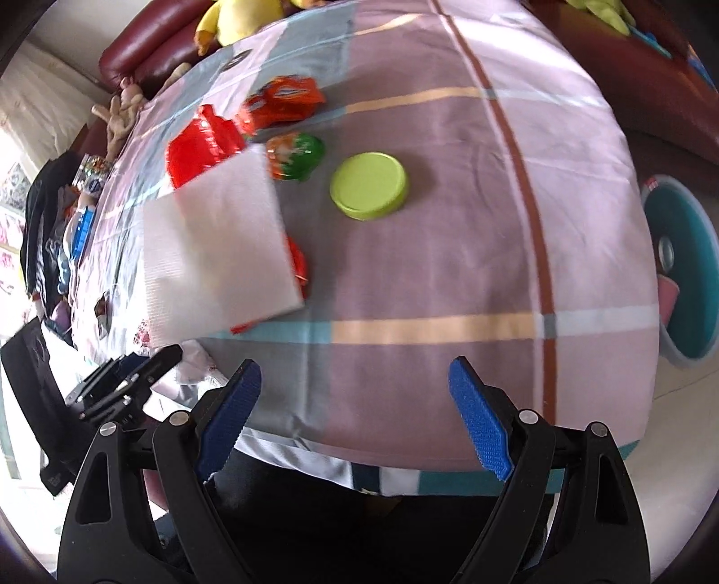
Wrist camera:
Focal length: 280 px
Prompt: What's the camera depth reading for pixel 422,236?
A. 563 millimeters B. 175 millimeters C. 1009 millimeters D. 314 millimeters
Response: B

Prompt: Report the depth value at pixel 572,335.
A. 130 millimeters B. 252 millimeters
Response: A

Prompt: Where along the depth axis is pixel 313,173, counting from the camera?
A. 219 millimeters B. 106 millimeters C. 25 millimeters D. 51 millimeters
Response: A

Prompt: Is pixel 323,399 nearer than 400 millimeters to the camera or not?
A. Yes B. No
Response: A

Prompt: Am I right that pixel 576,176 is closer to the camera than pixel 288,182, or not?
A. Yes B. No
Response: A

